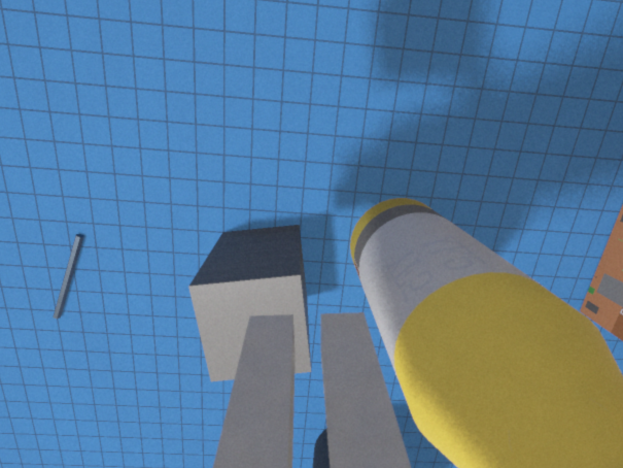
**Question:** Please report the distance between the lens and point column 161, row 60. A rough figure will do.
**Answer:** 160 mm

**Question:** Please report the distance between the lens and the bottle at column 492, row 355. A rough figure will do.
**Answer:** 77 mm

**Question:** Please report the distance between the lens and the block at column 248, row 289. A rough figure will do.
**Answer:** 130 mm

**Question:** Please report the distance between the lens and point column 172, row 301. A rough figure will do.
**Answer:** 201 mm

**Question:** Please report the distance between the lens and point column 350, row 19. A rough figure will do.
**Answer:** 157 mm

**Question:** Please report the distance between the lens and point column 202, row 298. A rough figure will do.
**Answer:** 130 mm

